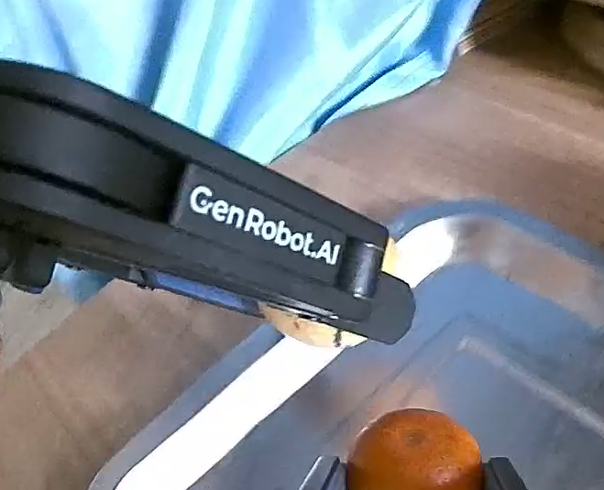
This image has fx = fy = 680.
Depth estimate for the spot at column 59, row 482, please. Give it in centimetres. Approximately 24.1 cm
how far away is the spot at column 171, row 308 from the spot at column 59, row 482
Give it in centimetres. Approximately 9.0 cm
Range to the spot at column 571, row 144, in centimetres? Approximately 29.7 cm
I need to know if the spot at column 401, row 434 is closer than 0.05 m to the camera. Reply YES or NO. NO
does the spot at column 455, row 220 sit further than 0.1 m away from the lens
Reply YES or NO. YES
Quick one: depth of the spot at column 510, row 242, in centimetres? Approximately 24.5 cm
